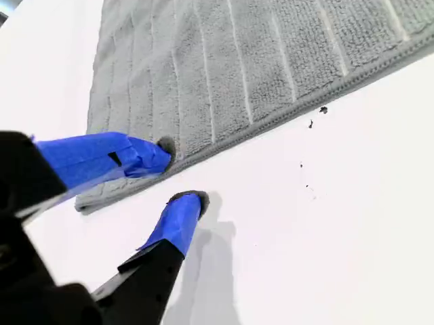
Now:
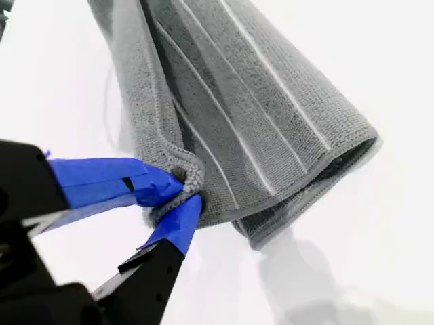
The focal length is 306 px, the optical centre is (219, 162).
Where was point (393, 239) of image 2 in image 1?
[211, 186]
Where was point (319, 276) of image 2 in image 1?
[147, 216]
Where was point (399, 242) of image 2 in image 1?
[214, 189]
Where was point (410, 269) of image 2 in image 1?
[214, 214]
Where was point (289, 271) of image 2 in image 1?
[127, 209]
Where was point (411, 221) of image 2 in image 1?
[229, 170]
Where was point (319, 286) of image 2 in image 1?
[143, 225]
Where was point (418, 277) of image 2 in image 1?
[217, 222]
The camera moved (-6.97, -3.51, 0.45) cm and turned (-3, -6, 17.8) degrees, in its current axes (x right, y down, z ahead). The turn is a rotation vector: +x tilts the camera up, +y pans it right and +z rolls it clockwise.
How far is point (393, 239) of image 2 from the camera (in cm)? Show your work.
In image 1: (211, 186)
Lens distortion: small
With the camera's turn undone = (211, 186) rotated by (3, 6, -17.8) degrees = (248, 167)
Disparity in x = 248 - 393 = -145 px
Pixels from centre = 248 - 219 = 29 px
Depth = (focal length * move right - pixels from centre * move ahead) / disparity = (306 * (-6.97) - 29 * 0.45) / (-145) = (-2132.82 - 13.05) / (-145) = -2145.87 / (-145) = 14.8 cm
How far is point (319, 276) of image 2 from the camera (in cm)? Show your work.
In image 1: (147, 216)
Lens distortion: small
With the camera's turn undone = (147, 216) rotated by (3, 6, -17.8) degrees = (197, 213)
Disparity in x = 197 - 319 = -122 px
Pixels from centre = 197 - 219 = -22 px
Depth = (focal length * move right - pixels from centre * move ahead) / disparity = (306 * (-6.97) - (-22) * 0.45) / (-122) = (-2132.82 - (-9.9)) / (-122) = -2122.92 / (-122) = 17.4 cm
